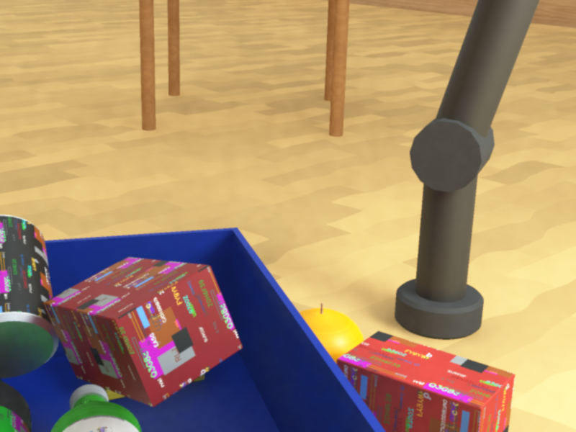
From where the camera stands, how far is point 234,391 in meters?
0.790

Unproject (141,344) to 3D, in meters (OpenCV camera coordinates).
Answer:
(-0.093, 0.081, 0.556)

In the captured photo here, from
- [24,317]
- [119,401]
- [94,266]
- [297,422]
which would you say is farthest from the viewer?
[94,266]

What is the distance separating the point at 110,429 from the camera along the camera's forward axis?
60.3 centimetres

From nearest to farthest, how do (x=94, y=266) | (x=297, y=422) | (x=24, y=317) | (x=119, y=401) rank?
(x=24, y=317)
(x=297, y=422)
(x=119, y=401)
(x=94, y=266)

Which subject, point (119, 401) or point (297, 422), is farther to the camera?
point (119, 401)

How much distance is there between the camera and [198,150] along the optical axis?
5.366 ft

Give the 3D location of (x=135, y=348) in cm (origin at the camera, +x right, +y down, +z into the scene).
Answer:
(-9.6, 8.3, 55.4)

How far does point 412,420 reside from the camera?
0.656 metres

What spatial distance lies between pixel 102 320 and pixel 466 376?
27.7cm

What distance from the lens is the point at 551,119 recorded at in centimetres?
199.8

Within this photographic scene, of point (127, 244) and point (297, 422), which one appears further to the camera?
point (127, 244)

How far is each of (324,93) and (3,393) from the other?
5.510 feet

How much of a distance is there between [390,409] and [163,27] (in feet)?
9.932

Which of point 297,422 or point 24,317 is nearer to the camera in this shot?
point 24,317

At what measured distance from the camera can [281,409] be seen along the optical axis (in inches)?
28.24

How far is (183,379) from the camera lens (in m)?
0.575

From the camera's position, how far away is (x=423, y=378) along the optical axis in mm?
658

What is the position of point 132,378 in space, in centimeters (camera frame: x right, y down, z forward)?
(-10.1, 10.5, 56.8)

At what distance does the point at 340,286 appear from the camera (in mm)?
1034

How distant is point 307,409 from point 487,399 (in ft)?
0.425

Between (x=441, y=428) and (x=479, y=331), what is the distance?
0.304 meters
